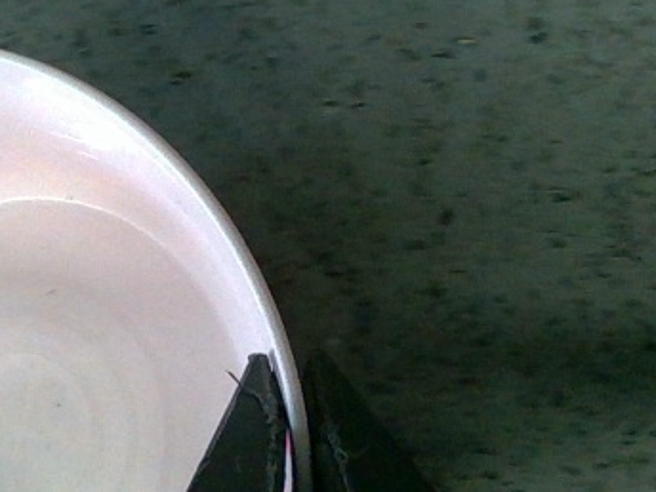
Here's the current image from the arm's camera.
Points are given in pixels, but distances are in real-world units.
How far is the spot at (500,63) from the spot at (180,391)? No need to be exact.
around 8 centimetres
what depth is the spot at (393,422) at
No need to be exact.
around 13 centimetres
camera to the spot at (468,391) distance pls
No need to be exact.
around 13 centimetres
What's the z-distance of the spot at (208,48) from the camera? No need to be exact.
around 15 centimetres
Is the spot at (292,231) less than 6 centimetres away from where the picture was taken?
no
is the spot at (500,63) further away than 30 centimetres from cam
no
